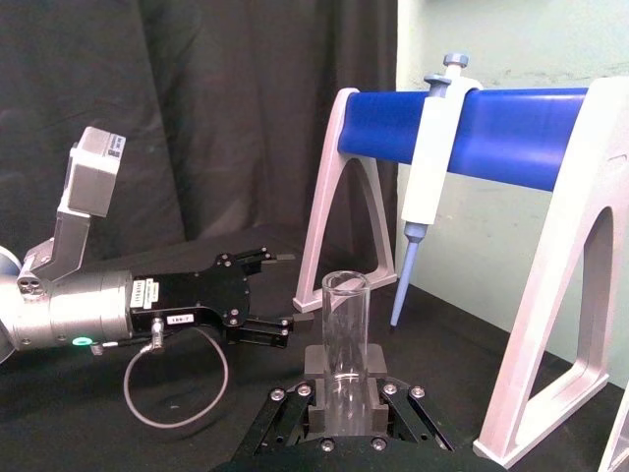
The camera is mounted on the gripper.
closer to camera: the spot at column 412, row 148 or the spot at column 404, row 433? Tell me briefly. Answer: The spot at column 404, row 433 is nearer.
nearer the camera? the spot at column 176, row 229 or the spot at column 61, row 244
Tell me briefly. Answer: It's the spot at column 61, row 244.
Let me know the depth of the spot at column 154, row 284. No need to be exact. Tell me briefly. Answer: Estimated at 331 millimeters.
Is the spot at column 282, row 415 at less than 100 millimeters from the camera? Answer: no
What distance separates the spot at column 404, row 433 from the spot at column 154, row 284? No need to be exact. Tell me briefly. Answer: Close to 266 millimeters.
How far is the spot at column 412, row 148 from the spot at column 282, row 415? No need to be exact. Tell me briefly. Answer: Roughly 298 millimeters in a straight line.
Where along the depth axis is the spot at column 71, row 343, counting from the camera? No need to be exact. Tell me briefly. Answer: It's roughly 300 millimeters from the lens.
